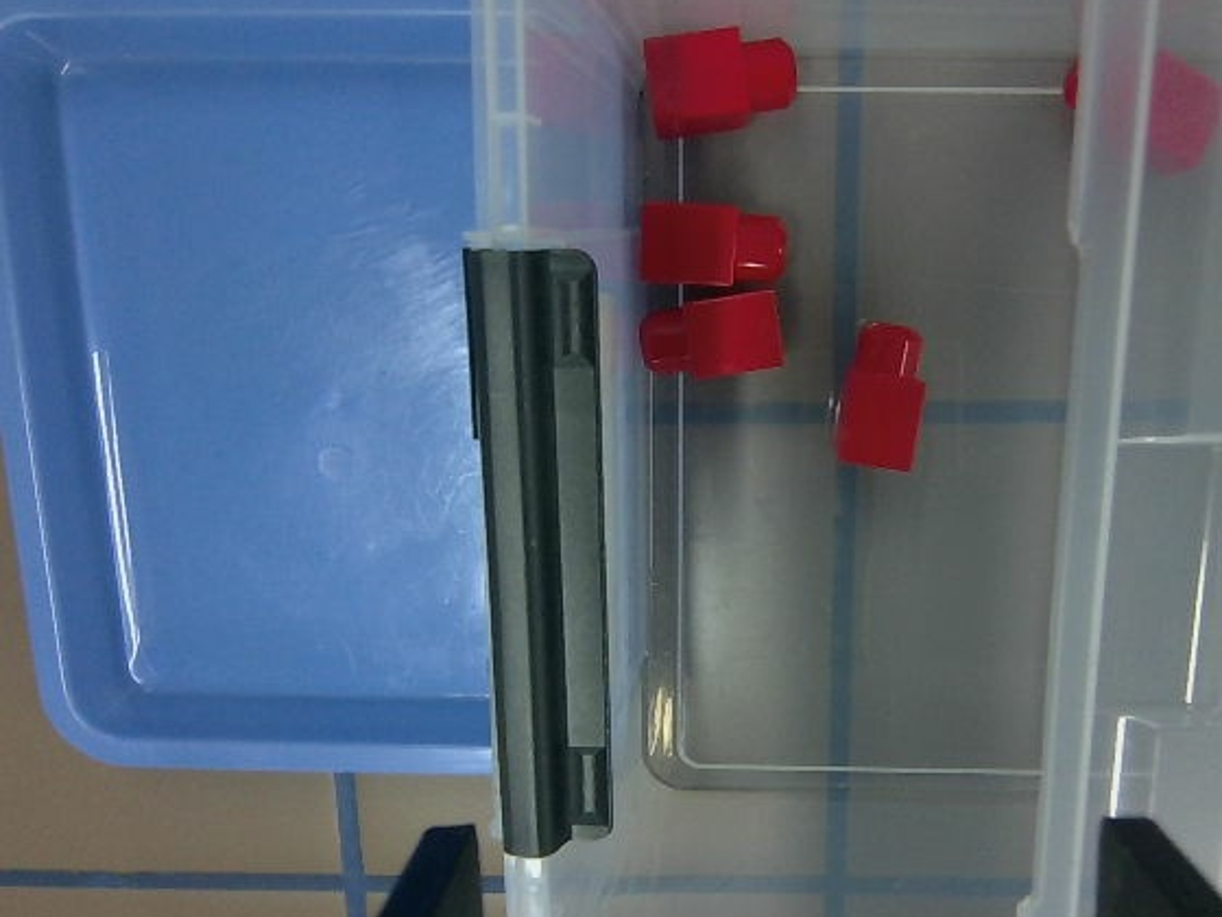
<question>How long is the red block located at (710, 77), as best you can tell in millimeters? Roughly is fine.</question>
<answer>57</answer>
